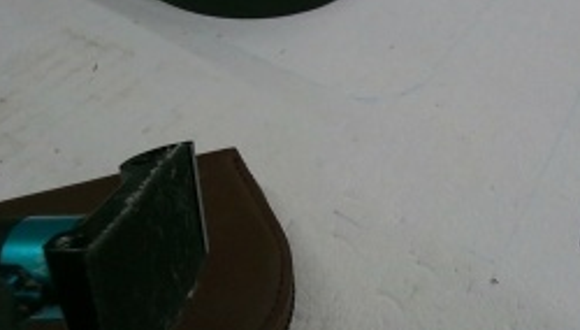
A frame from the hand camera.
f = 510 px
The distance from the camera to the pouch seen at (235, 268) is 16 centimetres.
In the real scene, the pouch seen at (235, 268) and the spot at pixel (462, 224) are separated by 9 centimetres, point to point.
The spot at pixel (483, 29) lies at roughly 29 centimetres from the camera.
